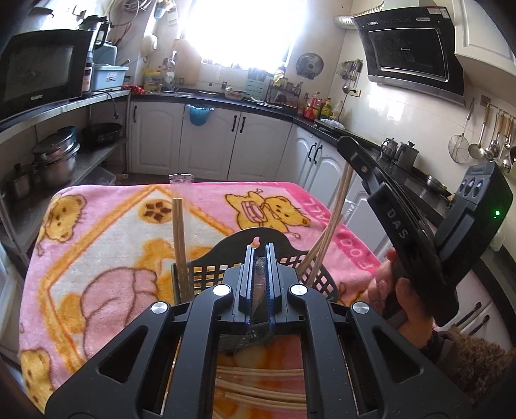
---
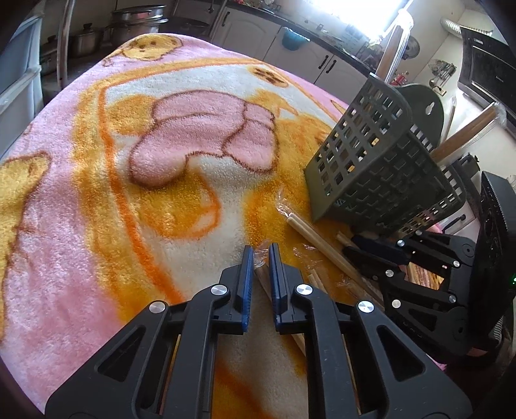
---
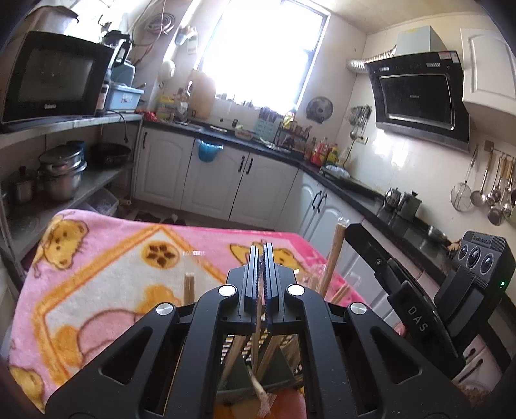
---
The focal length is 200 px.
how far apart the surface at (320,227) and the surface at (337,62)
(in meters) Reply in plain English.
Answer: Best guess: 1.915 m.
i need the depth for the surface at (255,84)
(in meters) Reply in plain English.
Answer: It's 1.787 m away.
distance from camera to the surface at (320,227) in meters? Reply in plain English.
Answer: Depth: 1.146 m.
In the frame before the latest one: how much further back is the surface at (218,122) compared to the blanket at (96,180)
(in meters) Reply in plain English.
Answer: Around 0.083 m, I think.
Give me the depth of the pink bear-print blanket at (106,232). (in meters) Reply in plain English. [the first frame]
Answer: About 0.317 m from the camera.
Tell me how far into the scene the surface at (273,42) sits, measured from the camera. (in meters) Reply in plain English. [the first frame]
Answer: Around 1.544 m.
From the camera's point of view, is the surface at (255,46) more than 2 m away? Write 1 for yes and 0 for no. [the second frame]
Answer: 0
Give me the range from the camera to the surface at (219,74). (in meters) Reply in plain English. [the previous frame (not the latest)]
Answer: It's 0.262 m away.
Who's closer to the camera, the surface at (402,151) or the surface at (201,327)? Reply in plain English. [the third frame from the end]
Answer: That's the surface at (201,327).
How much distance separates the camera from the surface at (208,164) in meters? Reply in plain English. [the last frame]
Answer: Its depth is about 1.402 m.
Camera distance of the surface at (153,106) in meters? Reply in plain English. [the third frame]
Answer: 1.465 m, roughly.
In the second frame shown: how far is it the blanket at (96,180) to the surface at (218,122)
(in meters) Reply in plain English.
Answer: Roughly 0.128 m.
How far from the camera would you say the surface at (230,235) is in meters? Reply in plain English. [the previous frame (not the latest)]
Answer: It's 0.127 m away.
